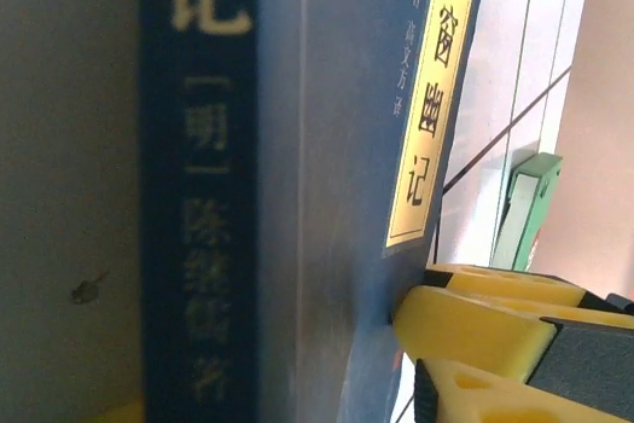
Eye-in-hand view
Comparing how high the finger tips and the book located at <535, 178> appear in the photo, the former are lower.
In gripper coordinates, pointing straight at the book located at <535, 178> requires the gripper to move down.
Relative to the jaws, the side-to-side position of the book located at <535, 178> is 11.2 cm right.
